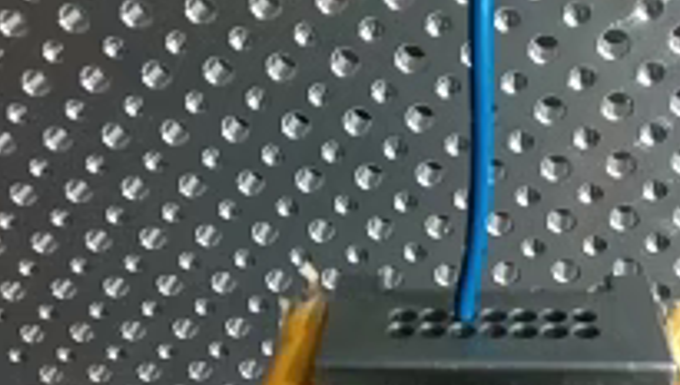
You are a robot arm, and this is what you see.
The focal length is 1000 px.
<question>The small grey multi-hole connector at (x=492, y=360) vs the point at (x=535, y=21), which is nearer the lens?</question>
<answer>The closer one is the small grey multi-hole connector at (x=492, y=360).</answer>
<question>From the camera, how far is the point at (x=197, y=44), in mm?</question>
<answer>It's about 311 mm away.</answer>
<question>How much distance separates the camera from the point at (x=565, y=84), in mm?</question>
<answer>It's roughly 290 mm from the lens.</answer>
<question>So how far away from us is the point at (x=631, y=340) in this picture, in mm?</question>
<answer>111 mm from the camera.</answer>
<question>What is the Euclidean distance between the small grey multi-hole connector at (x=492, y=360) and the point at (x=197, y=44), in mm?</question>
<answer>Somewhere around 219 mm.</answer>
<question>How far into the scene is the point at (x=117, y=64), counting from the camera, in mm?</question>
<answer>It's roughly 321 mm from the lens.</answer>
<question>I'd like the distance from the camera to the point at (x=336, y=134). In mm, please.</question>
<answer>I'd say 316 mm.</answer>
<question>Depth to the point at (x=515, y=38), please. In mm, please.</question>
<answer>Estimated at 286 mm.</answer>
